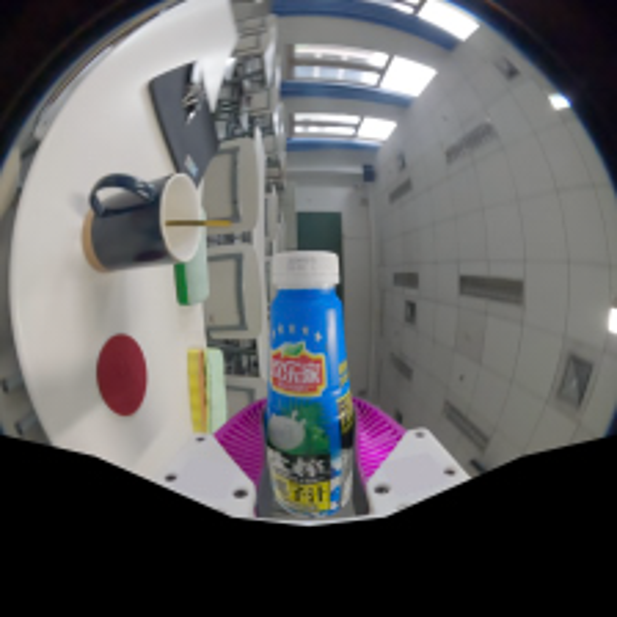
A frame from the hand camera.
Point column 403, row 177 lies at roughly 153.1 in from the camera.
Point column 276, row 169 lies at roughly 137.5 in from the camera.
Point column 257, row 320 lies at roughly 43.4 in from the camera.
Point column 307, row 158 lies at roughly 215.5 in from the camera.
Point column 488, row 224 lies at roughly 76.4 in from the camera.
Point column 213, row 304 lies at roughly 42.7 in from the camera.
